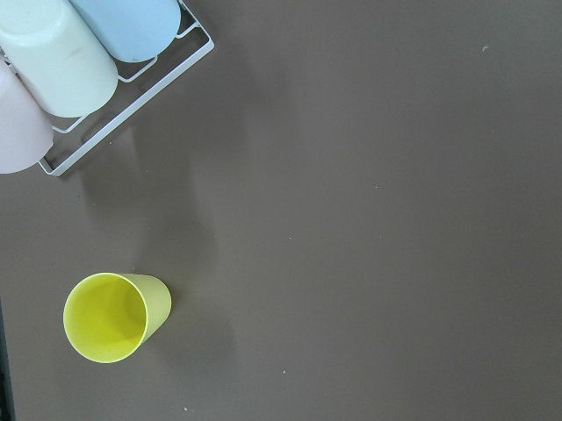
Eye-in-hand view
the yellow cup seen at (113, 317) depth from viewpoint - 0.422 m.
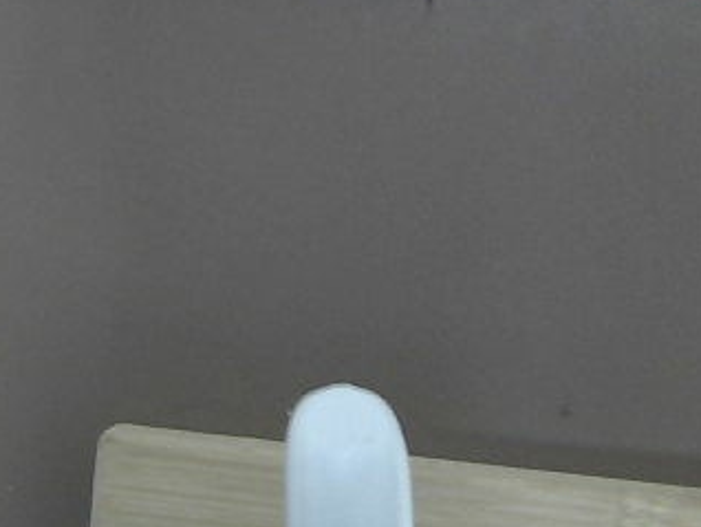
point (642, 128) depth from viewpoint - 0.287 m.
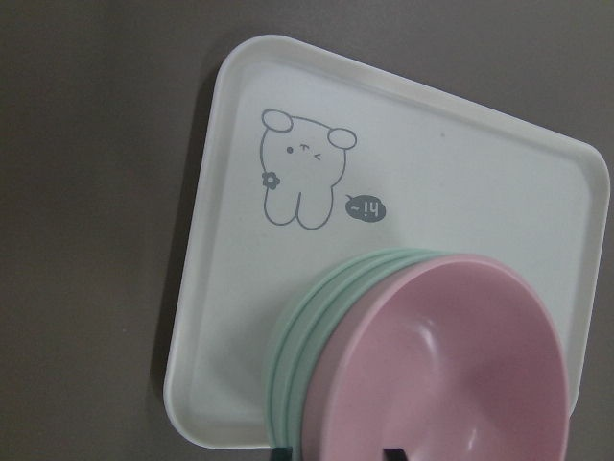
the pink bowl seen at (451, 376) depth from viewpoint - 0.227 m.
